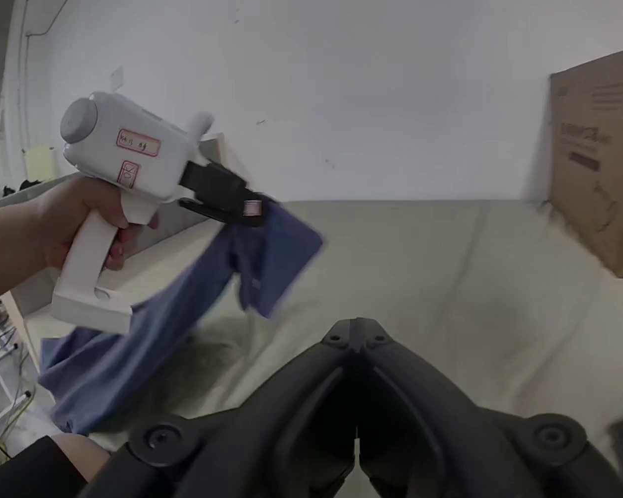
distance camera point 534,162 approx. 0.798m
Going by depth from the camera, is point 419,100 the nearer one relative to point 326,121? (yes/no) yes
Point 534,162 from point 419,100, distance? approx. 0.515m
Estimate the distance between the camera and point 490,98. approx. 0.777m
distance camera point 156,27 approx. 1.242m
Give me the depth of point 229,161. approx. 1.404m
Less than 2.6m between the lens and point 222,104? (yes/no) yes
I'm wondering how far point 490,98 is from point 156,27. approx. 1.928m
